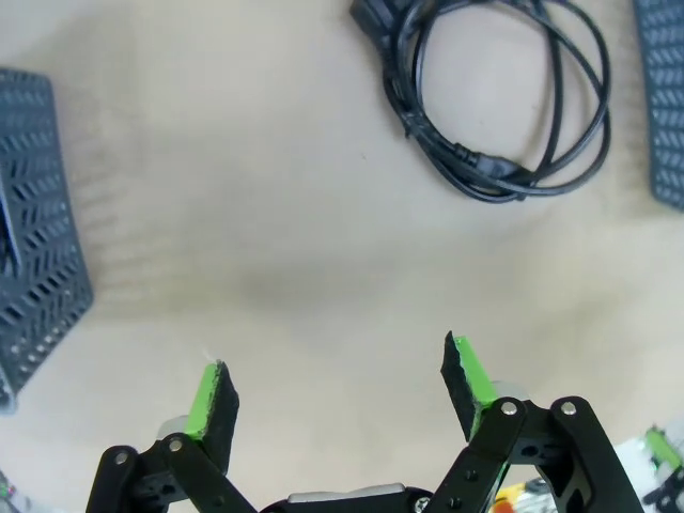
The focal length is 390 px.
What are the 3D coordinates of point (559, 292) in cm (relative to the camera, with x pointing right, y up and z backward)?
(17.6, -2.4, -28.4)

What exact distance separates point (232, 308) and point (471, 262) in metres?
0.178

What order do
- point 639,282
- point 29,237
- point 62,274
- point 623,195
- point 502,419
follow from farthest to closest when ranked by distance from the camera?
point 639,282 → point 623,195 → point 62,274 → point 29,237 → point 502,419

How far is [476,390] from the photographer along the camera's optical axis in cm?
10.6

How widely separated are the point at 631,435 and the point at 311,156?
0.497 m

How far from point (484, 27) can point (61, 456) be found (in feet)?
1.967

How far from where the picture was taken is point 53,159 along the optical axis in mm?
221

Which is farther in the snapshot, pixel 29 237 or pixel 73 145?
pixel 73 145

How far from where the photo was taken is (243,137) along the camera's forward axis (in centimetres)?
23.6

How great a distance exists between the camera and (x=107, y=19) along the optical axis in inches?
7.88

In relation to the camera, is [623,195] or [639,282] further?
[639,282]

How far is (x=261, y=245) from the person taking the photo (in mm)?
261

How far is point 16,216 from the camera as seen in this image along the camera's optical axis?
179mm

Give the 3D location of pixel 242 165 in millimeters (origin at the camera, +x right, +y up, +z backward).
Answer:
(-67, 64, -242)

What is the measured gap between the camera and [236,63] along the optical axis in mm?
220

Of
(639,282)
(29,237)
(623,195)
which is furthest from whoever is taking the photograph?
(639,282)

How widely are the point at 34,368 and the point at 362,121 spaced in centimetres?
26.8

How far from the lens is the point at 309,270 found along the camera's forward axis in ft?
0.881

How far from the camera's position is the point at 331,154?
243 mm

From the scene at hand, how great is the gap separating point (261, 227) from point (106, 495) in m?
0.205

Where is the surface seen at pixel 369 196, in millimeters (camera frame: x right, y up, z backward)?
(16, 44, -253)

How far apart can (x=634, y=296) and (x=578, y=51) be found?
0.224 m

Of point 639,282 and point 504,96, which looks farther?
point 639,282
